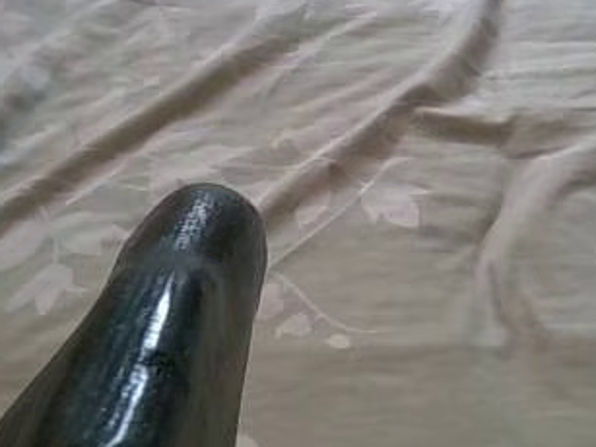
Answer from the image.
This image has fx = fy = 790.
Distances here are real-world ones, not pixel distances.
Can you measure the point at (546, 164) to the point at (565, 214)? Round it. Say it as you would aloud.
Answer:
Four centimetres.
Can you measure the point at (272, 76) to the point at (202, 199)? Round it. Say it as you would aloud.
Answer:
Forty centimetres.
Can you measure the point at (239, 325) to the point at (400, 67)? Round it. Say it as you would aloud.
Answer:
Forty-one centimetres.
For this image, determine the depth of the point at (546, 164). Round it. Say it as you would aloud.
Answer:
Forty-one centimetres.
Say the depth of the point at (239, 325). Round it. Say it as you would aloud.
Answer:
Nine centimetres.
